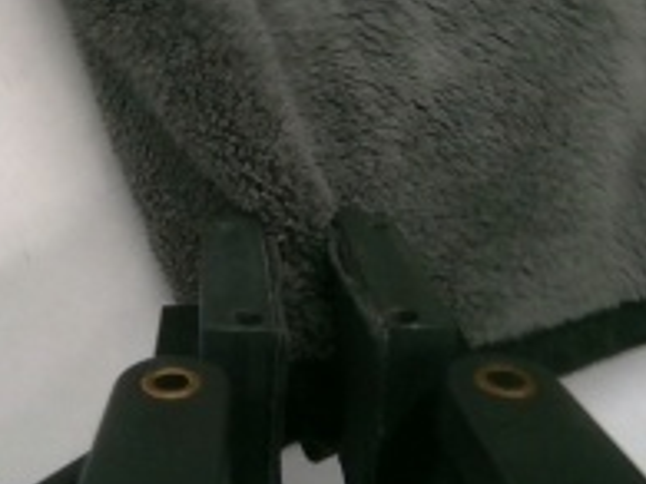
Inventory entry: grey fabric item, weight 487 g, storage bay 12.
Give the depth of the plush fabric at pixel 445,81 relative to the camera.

144 mm

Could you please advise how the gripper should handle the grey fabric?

Pinch a fold of it gently but firmly, and lift it slowly so it doesn't slip or snag.

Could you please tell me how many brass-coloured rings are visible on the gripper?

Two brass-coloured rings

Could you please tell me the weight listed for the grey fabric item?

487 g

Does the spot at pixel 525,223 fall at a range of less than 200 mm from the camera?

yes

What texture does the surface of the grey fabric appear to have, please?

Fluffy, with a short pile

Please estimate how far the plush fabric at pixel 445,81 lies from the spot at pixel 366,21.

19 mm

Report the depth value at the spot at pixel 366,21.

141 mm

